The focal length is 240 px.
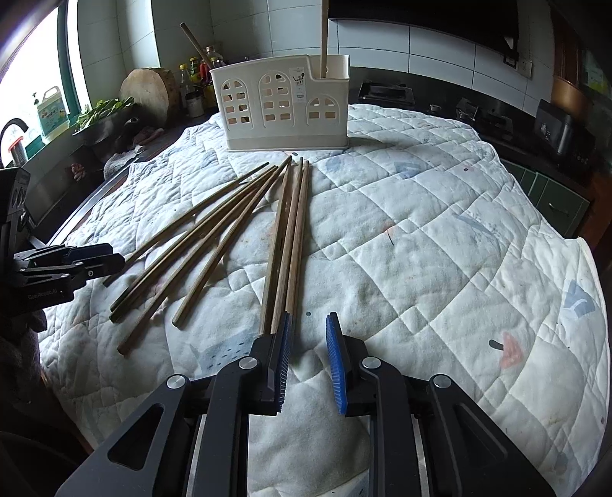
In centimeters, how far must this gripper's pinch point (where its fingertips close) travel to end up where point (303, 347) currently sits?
1.4

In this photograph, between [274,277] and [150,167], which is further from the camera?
[150,167]

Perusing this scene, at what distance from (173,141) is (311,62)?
1.652 feet

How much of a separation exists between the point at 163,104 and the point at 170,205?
66.3cm

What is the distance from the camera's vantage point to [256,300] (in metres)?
0.154

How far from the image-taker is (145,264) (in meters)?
0.186

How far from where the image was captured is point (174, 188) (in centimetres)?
27.7

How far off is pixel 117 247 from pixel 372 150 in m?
0.359

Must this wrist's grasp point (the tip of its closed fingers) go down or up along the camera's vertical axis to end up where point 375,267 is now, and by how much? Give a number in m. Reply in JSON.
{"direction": "up", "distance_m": 0.031}

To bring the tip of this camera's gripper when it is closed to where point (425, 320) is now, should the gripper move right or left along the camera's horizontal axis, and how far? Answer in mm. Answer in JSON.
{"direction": "right", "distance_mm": 76}

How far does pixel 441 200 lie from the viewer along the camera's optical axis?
220 millimetres

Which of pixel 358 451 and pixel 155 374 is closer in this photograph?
pixel 358 451

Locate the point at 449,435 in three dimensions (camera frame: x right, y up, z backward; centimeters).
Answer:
(3.9, -4.7, -4.1)

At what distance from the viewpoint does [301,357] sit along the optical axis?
12.7 centimetres

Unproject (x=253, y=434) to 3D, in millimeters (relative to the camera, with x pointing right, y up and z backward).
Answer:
(-27, -90, -96)

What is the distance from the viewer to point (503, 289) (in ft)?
0.456

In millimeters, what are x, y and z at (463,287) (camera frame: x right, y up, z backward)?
(119, -20, -147)

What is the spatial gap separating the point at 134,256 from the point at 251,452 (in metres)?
0.201

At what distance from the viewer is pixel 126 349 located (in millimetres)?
126

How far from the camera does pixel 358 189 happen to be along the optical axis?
23.5 centimetres

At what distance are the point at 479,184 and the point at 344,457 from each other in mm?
333

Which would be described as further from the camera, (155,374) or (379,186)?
(379,186)

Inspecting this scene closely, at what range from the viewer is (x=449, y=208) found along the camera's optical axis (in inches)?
8.24

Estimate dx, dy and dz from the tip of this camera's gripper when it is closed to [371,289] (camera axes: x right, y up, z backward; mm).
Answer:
(44, 17, -24)

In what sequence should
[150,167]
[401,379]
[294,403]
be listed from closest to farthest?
1. [401,379]
2. [294,403]
3. [150,167]

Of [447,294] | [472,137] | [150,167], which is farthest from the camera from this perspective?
[472,137]

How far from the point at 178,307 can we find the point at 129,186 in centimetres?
33.0
